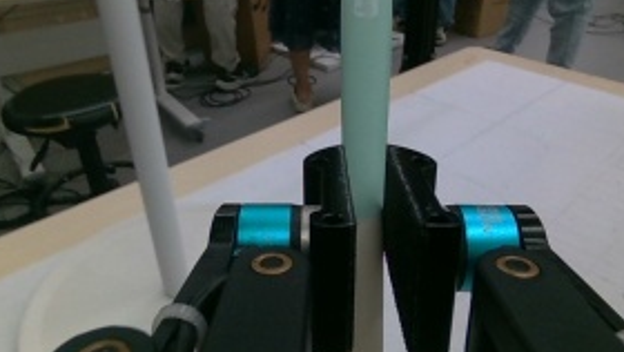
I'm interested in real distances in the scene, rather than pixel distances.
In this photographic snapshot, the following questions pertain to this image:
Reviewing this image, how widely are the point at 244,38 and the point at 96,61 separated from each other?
70.8 cm

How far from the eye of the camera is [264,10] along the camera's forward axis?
2.407 m

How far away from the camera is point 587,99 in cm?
64.4

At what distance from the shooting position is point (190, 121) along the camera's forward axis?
1.924 m

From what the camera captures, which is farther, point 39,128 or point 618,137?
point 39,128

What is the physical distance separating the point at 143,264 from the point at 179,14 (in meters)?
2.067

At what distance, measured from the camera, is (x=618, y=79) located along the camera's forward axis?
7.587ft

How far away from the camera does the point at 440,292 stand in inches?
3.10

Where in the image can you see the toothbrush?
(364, 65)

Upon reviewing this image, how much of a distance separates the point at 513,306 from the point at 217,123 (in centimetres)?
205.1

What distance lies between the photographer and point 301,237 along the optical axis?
80 millimetres

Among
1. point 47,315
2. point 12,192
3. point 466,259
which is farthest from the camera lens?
point 12,192

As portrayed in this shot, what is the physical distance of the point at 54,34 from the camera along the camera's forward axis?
179.4 cm

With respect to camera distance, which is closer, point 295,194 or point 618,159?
point 295,194

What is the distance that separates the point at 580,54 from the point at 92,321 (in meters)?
2.898

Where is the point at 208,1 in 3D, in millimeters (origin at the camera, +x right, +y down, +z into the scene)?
(-454, -768, 2109)

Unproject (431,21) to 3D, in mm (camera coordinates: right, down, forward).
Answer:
(373, -485, 1494)

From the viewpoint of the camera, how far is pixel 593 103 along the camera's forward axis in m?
0.630
